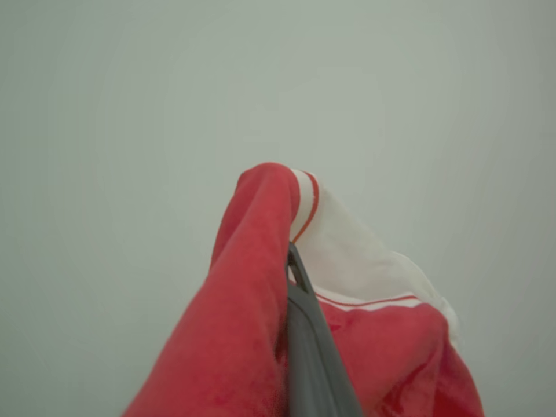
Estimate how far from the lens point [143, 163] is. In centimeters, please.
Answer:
64.6 centimeters
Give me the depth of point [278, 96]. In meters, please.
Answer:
0.591 meters
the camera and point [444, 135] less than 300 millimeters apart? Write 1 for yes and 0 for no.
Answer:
0
